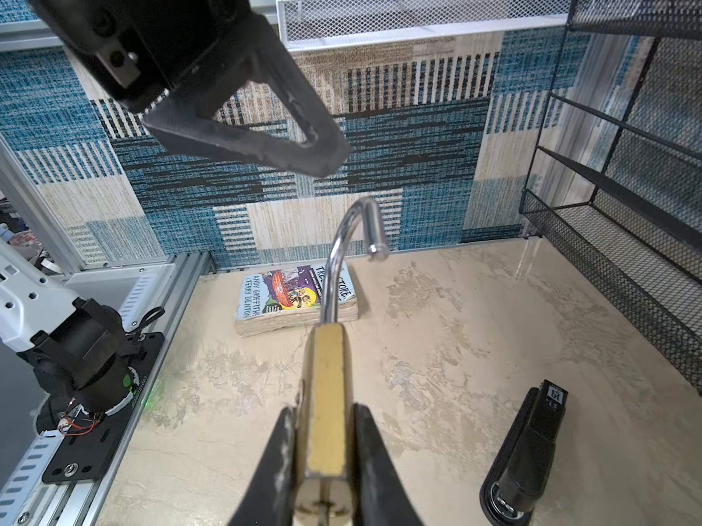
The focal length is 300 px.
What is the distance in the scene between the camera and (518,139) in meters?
0.581

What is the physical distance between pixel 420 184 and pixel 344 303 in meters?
0.294

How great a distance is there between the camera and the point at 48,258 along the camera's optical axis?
23.40 inches

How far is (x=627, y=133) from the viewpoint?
0.480 m

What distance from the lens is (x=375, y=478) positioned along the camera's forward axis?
0.063 m

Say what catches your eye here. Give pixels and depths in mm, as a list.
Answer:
- black stapler (527,455): 284 mm

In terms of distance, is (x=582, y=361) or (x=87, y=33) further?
(x=582, y=361)

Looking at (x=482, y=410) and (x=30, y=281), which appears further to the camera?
(x=482, y=410)

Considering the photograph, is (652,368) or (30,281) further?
(652,368)

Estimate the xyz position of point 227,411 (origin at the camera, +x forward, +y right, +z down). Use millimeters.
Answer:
(375, -162, 182)

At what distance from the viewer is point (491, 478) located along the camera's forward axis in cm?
31.5

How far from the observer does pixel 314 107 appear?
0.112 m

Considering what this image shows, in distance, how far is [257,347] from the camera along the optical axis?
450 mm

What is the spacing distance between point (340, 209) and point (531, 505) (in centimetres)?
49.3

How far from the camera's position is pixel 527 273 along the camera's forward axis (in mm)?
553

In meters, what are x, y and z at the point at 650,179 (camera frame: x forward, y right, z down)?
(0.466, 0.426, -0.114)

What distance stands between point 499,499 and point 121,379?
17.83 inches

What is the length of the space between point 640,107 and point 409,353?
468mm
